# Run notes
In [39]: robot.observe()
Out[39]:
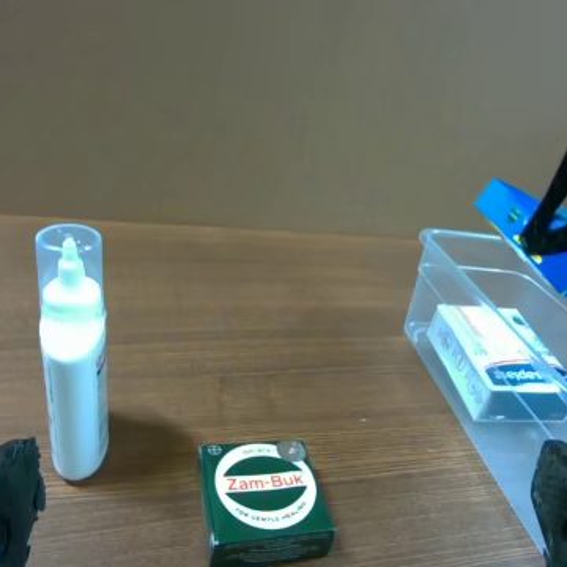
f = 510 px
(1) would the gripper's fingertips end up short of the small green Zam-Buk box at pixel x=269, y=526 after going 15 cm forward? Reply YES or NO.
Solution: NO
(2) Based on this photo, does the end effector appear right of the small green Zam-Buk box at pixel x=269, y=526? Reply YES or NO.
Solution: YES
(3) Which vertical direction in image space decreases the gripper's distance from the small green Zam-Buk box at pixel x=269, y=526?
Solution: down
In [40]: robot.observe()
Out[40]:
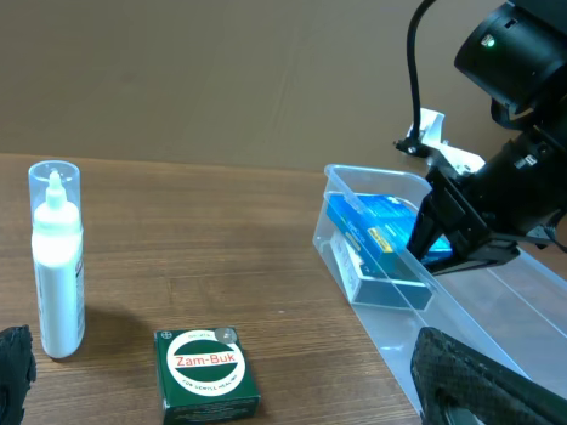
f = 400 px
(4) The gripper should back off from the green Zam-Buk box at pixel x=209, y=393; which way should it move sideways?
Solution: right
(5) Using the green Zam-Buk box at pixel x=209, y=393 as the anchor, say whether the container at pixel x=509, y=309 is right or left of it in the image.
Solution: right
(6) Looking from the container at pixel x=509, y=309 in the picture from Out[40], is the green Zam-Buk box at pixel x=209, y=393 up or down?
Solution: down
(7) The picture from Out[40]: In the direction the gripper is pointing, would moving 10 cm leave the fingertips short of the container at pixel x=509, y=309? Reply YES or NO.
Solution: YES
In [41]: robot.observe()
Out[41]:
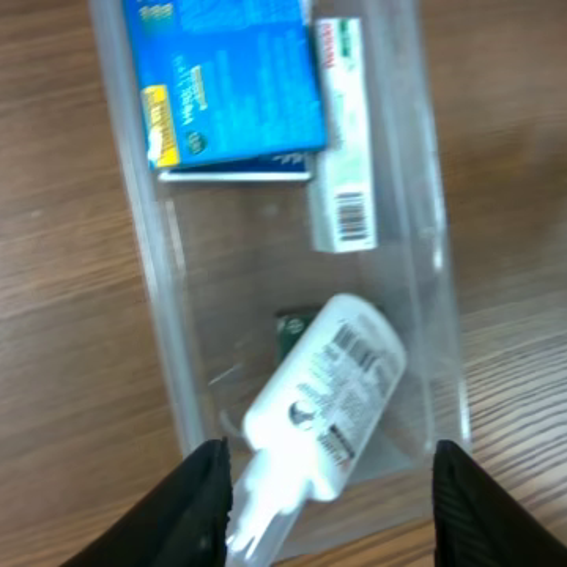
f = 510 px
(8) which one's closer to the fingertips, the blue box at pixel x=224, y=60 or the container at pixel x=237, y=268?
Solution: the blue box
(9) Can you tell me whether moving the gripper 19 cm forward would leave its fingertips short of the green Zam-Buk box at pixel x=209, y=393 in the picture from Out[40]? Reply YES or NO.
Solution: NO
